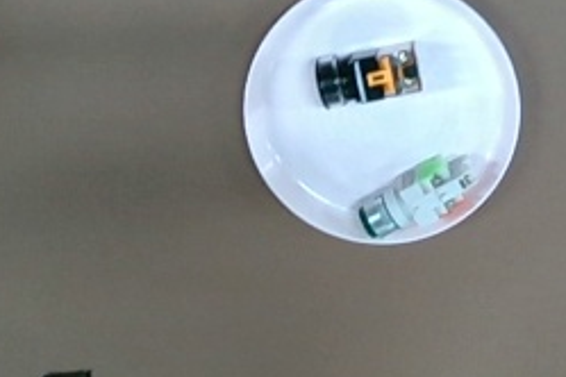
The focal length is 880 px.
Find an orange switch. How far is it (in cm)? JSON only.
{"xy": [376, 78], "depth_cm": 56.2}
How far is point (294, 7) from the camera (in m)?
0.57
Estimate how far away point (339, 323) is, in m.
0.64
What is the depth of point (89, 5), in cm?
59.3
